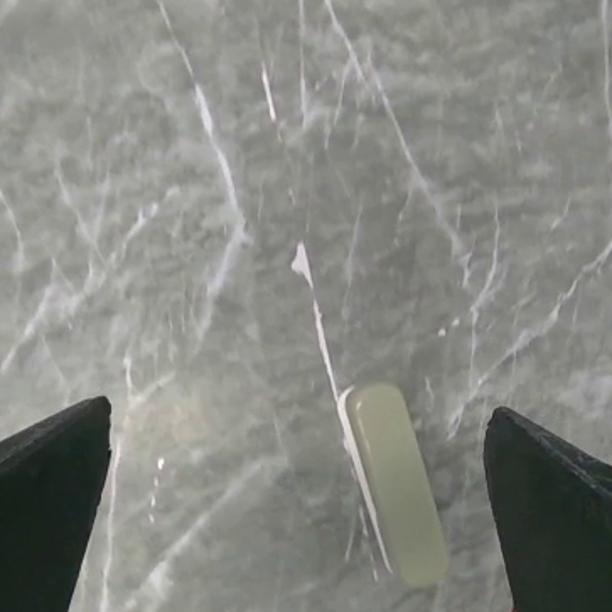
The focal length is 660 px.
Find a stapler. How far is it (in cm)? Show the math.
Location: (395, 481)
Edges: (364, 386), (426, 586)
Apparent span = √((426 − 364)² + (586 − 386)²) = 209 px
True span ≈ 10.3 cm
Depth = focal length × true span / apparent span = 660 × 10.3 / 209 = 32.5 cm
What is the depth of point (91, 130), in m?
0.382
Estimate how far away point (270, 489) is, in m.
0.359
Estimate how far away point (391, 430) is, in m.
0.331
